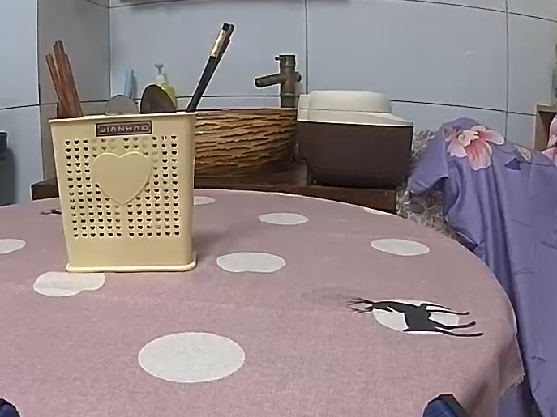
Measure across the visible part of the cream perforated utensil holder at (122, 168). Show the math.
Physical span ≈ 13.0 cm
Edges: (59, 193), (192, 192)
Apparent span = √((192 − 59)² + (193 − 192)²) = 133 px
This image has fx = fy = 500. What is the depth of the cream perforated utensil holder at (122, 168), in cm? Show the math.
Depth = focal length × physical span ÷ apparent span = 500 × 13.0 ÷ 133 = 48.9 cm
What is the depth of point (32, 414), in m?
0.260
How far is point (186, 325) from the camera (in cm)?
37.3
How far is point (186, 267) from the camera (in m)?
0.492
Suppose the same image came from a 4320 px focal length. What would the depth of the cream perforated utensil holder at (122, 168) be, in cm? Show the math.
Depth = focal length × physical span ÷ apparent span = 4320 × 13.0 ÷ 133 = 422.3 cm
